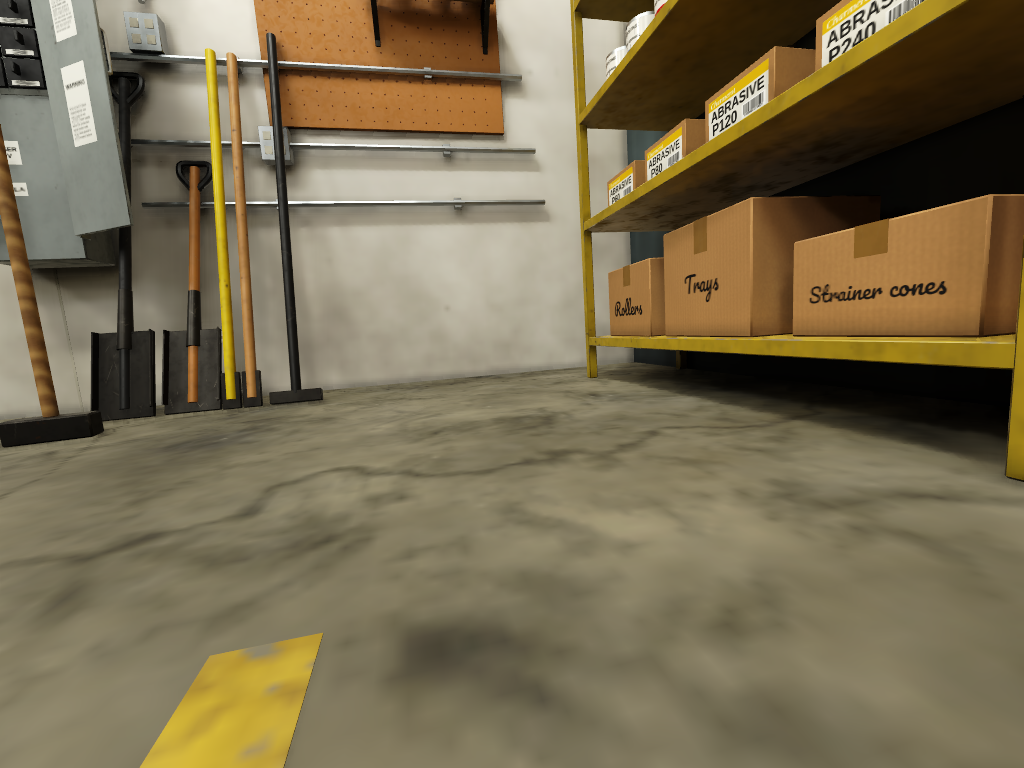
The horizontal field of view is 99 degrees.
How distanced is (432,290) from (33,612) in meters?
1.601

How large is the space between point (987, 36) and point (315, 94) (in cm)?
185.9

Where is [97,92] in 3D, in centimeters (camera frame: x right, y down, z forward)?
(-120.1, -84.4, 125.7)

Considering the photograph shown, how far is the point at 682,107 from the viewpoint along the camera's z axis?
4.604 feet

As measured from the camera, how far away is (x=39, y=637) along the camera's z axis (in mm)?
317

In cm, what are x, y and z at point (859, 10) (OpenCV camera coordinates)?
(49.7, -53.4, 62.0)

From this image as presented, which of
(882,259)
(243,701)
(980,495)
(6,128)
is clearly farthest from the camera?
(6,128)

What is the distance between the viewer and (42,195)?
1.391m

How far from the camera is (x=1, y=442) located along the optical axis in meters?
1.032

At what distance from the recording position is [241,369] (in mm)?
1710

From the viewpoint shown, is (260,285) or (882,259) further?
(260,285)

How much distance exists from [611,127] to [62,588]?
1728 millimetres

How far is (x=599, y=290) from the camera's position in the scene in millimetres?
2010

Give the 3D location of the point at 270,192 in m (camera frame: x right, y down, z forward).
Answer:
(-0.927, -0.735, 1.666)

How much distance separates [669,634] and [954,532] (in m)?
0.300

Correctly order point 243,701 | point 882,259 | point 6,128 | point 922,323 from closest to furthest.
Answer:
point 243,701, point 922,323, point 882,259, point 6,128

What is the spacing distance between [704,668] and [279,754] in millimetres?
228

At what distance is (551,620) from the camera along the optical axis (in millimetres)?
298

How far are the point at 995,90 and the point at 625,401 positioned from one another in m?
0.804

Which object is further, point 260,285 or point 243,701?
point 260,285

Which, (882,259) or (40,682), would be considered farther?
(882,259)

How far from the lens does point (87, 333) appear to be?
62.33 inches

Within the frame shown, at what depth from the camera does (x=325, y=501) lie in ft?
1.797
